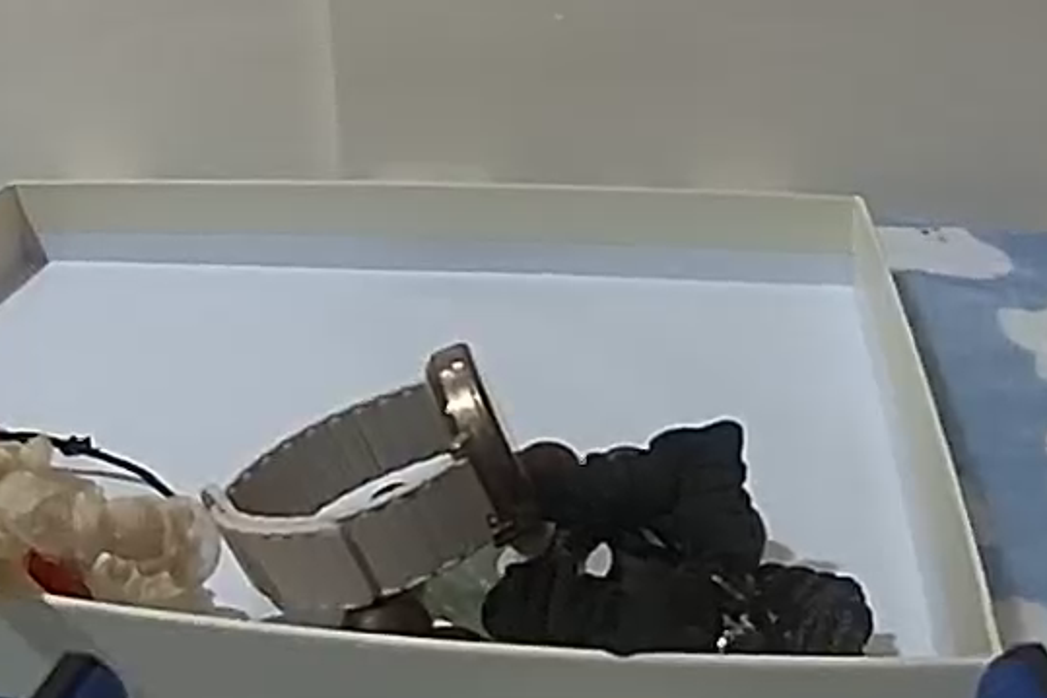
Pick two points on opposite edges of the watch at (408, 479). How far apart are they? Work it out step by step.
True span ≈ 6.0 cm
Edges: (246, 571), (502, 427)
Span in pixels = √((502 - 246)² + (571 - 427)²) = 294 px
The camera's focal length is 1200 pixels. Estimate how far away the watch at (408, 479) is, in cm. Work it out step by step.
Depth = focal length · true span / span in pixels = 1200 · 6.0 / 294 = 24.5 cm
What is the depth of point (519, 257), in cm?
42.9
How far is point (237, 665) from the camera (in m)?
0.21
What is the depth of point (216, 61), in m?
0.51
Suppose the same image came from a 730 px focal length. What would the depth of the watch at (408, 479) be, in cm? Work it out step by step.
Depth = focal length · true span / span in pixels = 730 · 6.0 / 294 = 14.9 cm
